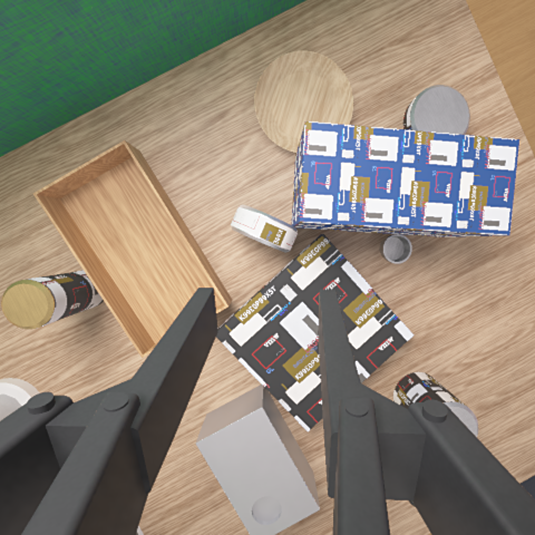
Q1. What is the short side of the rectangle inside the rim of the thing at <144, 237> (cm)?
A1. 12

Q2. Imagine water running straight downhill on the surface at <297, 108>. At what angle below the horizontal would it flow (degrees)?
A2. 0

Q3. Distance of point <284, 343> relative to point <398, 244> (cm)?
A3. 22

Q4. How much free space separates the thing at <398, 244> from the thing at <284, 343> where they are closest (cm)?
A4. 4

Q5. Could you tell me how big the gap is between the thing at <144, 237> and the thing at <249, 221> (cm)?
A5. 6

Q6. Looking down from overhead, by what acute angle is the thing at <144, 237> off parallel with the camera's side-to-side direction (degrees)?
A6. 59

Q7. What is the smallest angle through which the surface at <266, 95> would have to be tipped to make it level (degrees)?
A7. 24

